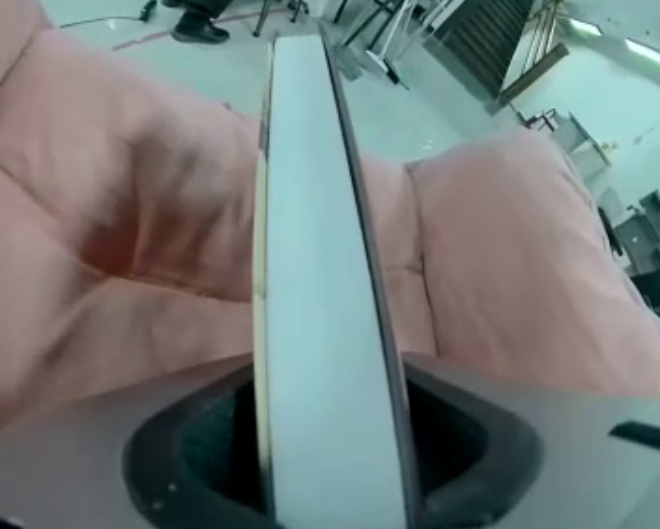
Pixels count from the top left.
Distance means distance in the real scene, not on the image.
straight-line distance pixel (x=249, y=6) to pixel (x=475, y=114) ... 205 centimetres
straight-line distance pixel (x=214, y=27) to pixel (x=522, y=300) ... 132 centimetres
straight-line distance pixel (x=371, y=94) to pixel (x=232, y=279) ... 170 centimetres
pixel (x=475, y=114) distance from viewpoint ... 215 centimetres
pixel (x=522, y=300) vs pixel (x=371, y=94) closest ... Pixel (x=522, y=300)
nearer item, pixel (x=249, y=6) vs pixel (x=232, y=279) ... Pixel (x=232, y=279)
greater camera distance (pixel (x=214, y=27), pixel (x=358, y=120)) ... Pixel (x=358, y=120)
